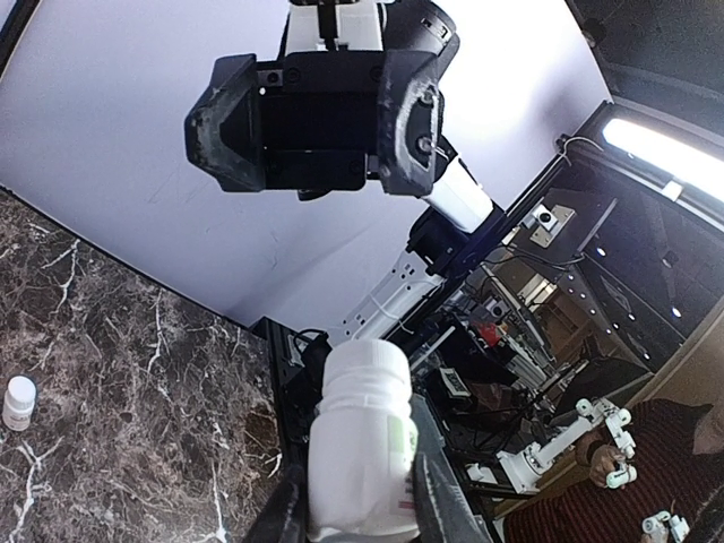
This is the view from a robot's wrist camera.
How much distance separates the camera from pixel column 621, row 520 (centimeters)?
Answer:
About 62.4 centimeters.
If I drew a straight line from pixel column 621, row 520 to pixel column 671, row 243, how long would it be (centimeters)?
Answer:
Roughly 417.3 centimeters.
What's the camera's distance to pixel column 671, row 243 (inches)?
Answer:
132.9 inches from the camera.
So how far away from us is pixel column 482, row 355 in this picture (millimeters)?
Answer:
Looks like 3536 millimeters.
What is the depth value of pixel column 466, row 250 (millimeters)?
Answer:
That's 504 millimeters.
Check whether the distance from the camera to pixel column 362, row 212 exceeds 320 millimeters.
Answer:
Yes
